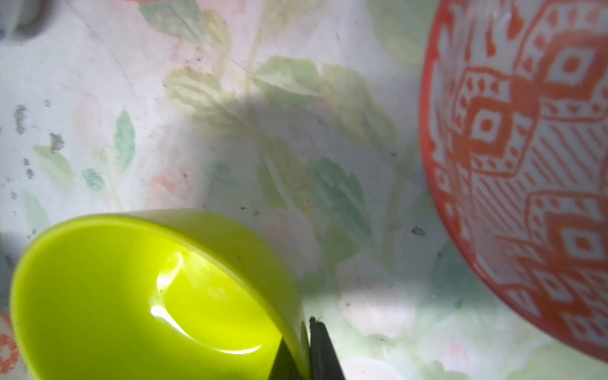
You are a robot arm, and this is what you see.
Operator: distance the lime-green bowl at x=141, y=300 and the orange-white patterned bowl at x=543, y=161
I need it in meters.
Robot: 0.186 meters
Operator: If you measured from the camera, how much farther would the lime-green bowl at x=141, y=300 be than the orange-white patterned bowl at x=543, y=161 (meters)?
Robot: 0.028 meters
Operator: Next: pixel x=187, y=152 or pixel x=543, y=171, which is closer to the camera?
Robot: pixel x=543, y=171
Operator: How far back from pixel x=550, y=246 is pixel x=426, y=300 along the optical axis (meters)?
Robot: 0.037 meters
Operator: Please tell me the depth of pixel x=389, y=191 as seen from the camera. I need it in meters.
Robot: 0.115 meters
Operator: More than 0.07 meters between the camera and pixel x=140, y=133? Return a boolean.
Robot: true
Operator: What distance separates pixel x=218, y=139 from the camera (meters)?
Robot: 0.134 meters
